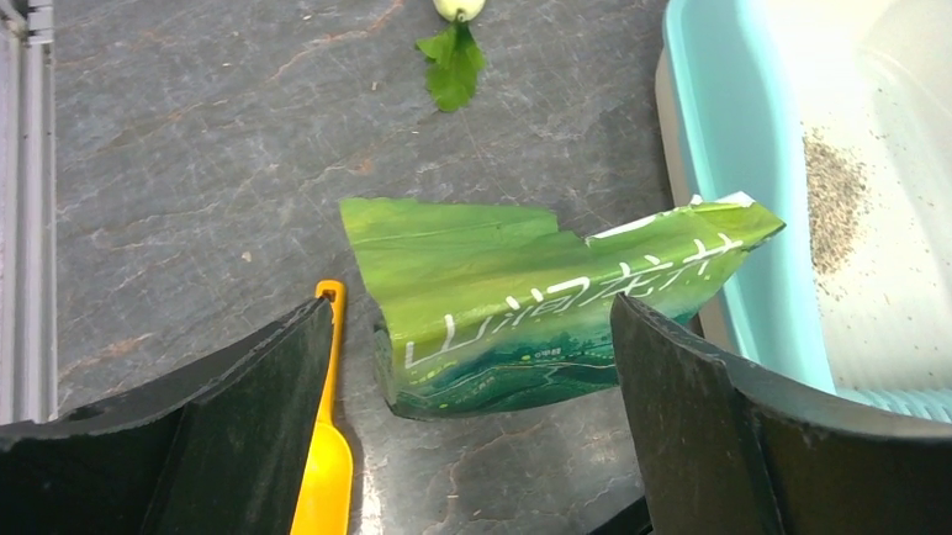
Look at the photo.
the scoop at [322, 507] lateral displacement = left by 10.2 cm
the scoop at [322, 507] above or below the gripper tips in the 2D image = below
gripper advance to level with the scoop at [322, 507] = 0.8 cm
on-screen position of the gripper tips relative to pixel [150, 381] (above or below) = above
